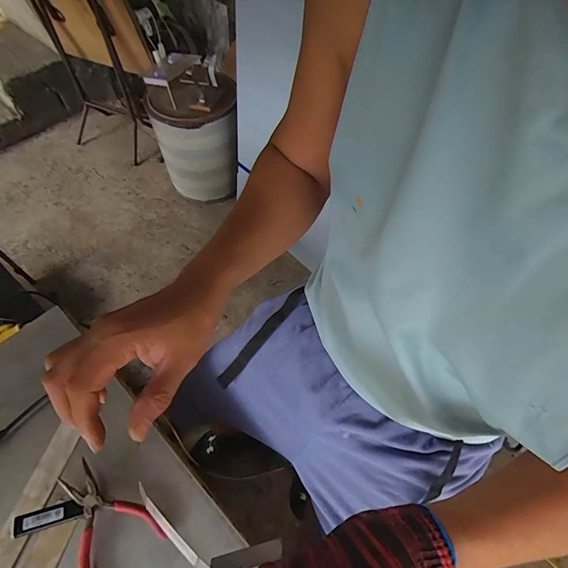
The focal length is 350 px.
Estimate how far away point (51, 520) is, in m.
0.431
